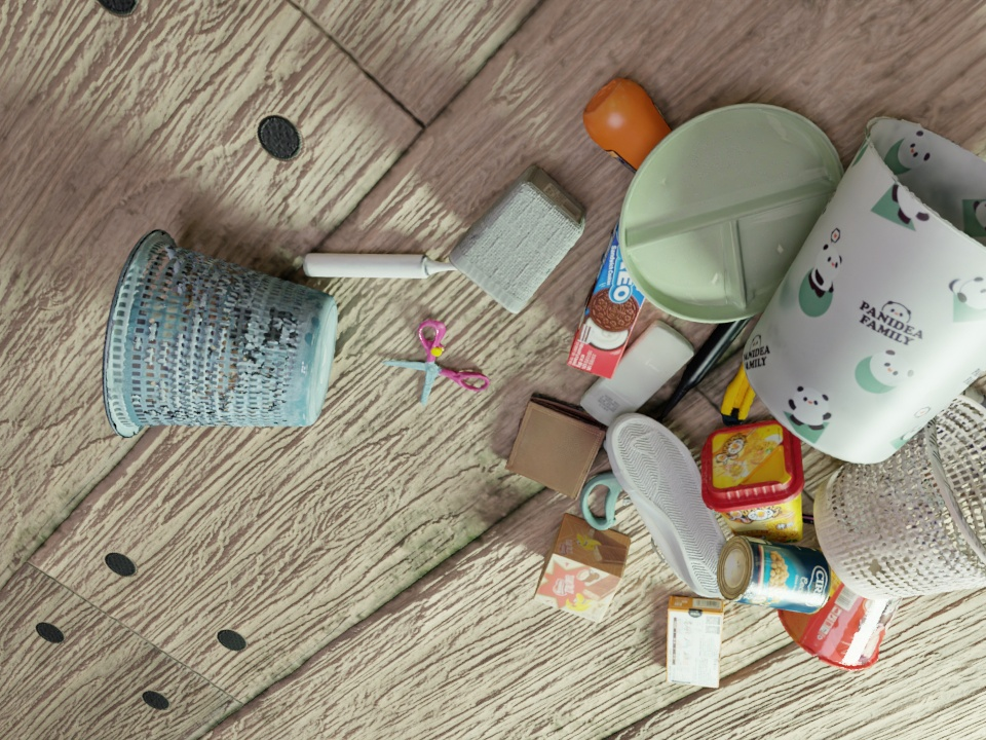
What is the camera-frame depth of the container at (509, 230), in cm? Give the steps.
Edges: (560, 185), (478, 287)
Real span parallel to the image plane: about 13.3 cm
Span in the image = sqrt((560 - 478)^2 + (287 - 185)^2) = 131 px
Focal length: about 940 px
Distance from the camera = focal length * real span / span in the image = 940 * 13.3 / 131 = 95.4 cm
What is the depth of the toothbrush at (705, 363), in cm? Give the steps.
Edges: (740, 319), (658, 421)
Real span parallel to the image plane: about 14.7 cm
Span in the image = sqrt((740 - 658)^2 + (421 - 319)^2) = 131 px
Distance from the camera = focal length * real span / span in the image = 940 * 14.7 / 131 = 105.5 cm
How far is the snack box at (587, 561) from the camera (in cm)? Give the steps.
Edges: (613, 530), (580, 617)
Real span parallel to the image plane: about 12.0 cm
Span in the image = sqrt((613 - 580)^2 + (617 - 530)^2) = 93 px
Distance from the camera = focal length * real span / span in the image = 940 * 12.0 / 93 = 121.3 cm
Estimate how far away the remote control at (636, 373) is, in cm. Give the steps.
Edges: (680, 333), (596, 420)
Real span parallel to the image plane: about 13.8 cm
Span in the image = sqrt((680 - 596)^2 + (420 - 333)^2) = 121 px
Distance from the camera = focal length * real span / span in the image = 940 * 13.8 / 121 = 107.2 cm
